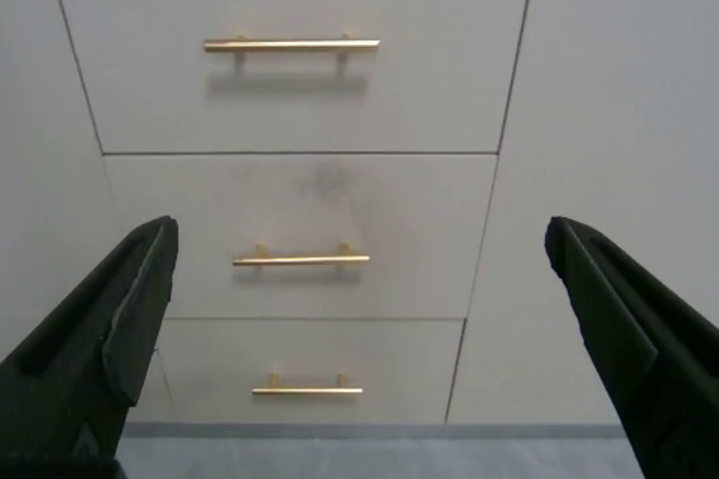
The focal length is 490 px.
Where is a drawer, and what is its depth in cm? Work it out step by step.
Position in the image: (412, 98)
Endpoints: (80, 62), (513, 62)
Size in the image = 513 - 80 = 433 px
Physical size ~ 36.8 cm
Distance from the camera = focal length * physical size / size in the image = 490 * 36.8 / 433 = 41.6 cm
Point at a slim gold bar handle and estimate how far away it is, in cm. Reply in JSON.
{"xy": [276, 389], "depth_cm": 62.2}
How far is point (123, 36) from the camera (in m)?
0.404
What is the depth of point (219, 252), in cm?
52.6
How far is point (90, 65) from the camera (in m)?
0.418
